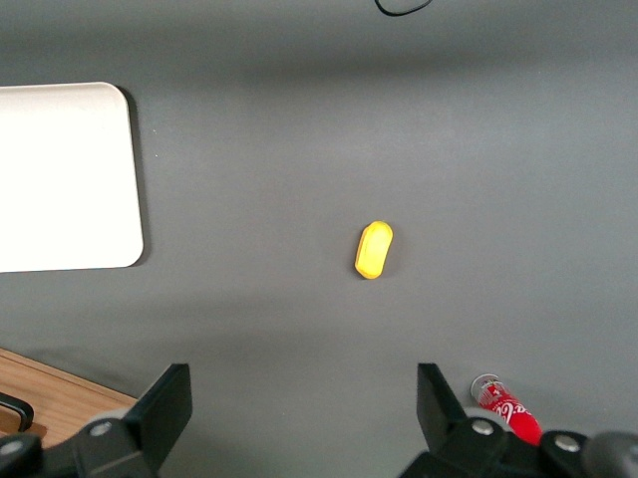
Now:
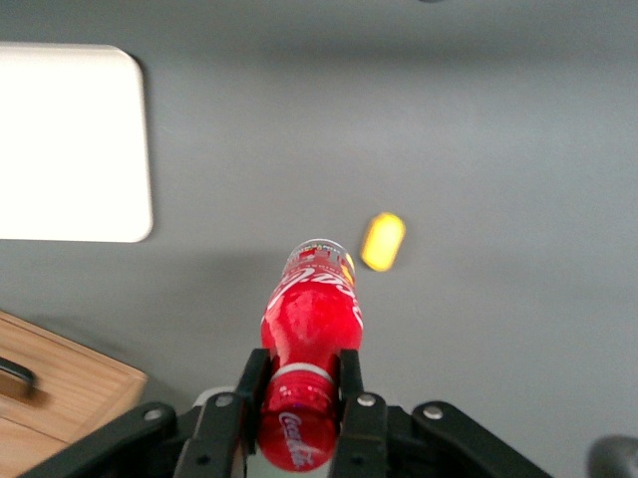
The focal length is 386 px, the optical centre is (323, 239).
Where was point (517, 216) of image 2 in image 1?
[507, 214]
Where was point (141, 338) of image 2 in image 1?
[138, 365]
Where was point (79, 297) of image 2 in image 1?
[75, 327]
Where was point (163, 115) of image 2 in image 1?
[151, 141]
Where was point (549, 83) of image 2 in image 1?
[523, 82]
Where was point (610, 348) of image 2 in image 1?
[619, 343]
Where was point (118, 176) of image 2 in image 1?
[109, 204]
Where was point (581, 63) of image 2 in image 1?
[551, 61]
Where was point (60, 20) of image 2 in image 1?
[50, 61]
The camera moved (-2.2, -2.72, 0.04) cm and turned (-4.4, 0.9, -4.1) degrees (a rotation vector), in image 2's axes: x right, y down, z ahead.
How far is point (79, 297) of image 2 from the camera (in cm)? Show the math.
Same point in image 1: (75, 327)
Lens distortion: small
Corrected for the turn = (75, 327) rotated by (4.4, -0.9, 4.1) degrees = (65, 279)
Shift in y = 279 - 297 = -18 px
Pixels from centre = 279 - 239 = 40 px
Depth = (focal length * move down - pixels from centre * move ahead) / shift = (386 * (-2.72) - 40 * 0.04) / (-18) = (-1049.92 - 1.6) / (-18) = -1051.52 / (-18) = 58.4 cm
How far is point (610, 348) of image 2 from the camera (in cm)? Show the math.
Same point in image 1: (619, 343)
Lens distortion: small
Corrected for the turn = (619, 343) rotated by (4.4, -0.9, 4.1) degrees = (597, 331)
Shift in y = 331 - 348 = -17 px
Pixels from centre = 331 - 239 = 92 px
Depth = (focal length * move down - pixels from centre * move ahead) / shift = (386 * (-2.72) - 92 * 0.04) / (-17) = (-1049.92 - 3.68) / (-17) = -1053.6 / (-17) = 62.0 cm
